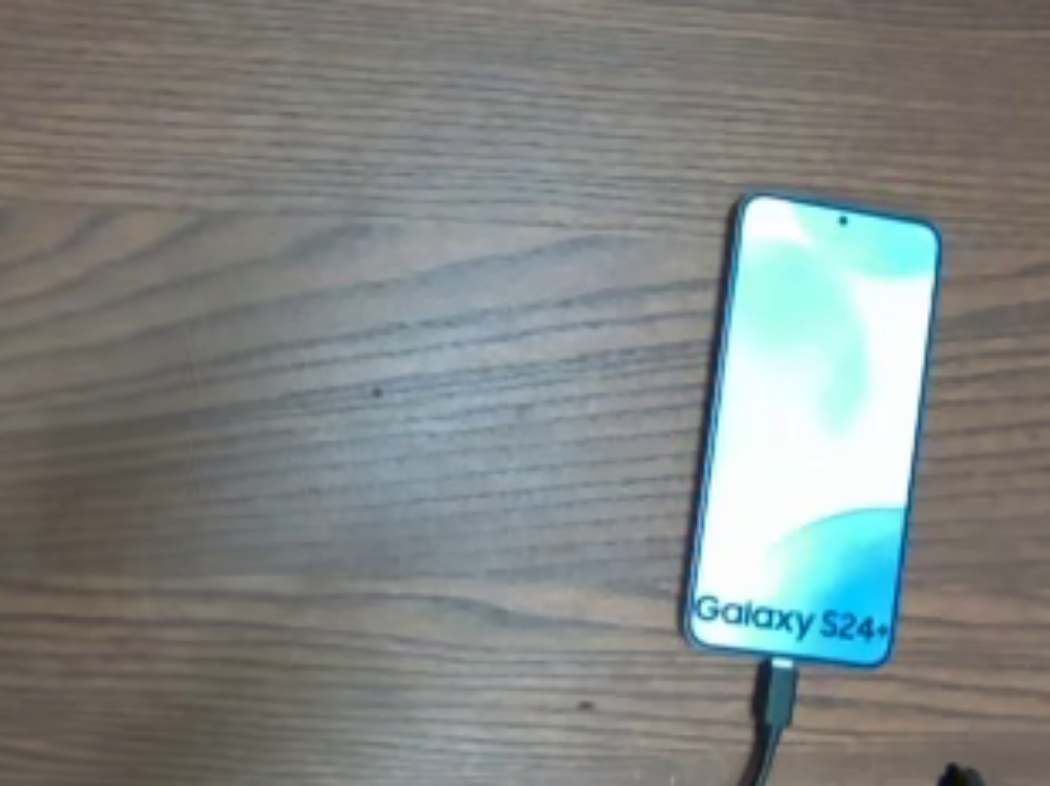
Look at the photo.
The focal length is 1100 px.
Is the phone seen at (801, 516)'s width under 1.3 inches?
No.

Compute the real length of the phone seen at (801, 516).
My estimate is 6.2 inches.

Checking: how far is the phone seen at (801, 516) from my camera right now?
It's roughly 15.0 inches from the lens.

